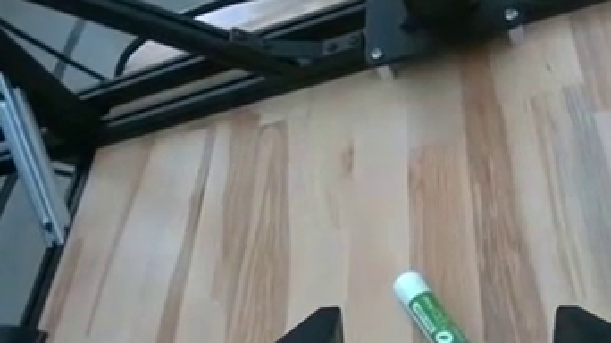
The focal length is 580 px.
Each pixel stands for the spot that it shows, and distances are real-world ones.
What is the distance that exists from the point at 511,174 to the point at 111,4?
0.323 metres

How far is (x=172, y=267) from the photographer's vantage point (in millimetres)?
463

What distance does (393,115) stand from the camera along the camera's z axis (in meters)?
0.450

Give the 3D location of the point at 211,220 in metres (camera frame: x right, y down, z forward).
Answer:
(-0.072, 0.040, 0.473)

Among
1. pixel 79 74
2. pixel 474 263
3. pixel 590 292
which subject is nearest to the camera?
pixel 590 292

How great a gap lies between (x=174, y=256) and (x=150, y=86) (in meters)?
0.202

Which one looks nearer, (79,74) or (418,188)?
(418,188)

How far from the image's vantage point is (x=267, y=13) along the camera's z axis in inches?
23.78

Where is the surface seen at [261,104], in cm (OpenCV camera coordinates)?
(-3.6, -5.8, 53.1)

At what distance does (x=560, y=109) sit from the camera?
0.381 m

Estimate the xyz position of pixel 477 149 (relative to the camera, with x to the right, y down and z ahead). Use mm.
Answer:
(120, -16, 394)

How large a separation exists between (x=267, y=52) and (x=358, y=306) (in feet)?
0.762

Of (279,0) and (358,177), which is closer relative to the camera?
(358,177)

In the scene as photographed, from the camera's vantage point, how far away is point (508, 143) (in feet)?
1.261

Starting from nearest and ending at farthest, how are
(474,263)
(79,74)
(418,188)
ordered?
(474,263) → (418,188) → (79,74)

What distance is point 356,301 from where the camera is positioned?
36.8 cm

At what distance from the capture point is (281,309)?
1.283ft

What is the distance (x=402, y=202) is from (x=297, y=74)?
166 mm

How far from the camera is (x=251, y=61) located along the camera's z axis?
50.0cm

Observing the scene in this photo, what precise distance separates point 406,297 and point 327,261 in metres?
0.077

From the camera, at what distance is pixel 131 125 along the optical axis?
1.907 ft

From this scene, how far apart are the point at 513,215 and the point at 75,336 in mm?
343

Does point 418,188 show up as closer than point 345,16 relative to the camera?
Yes
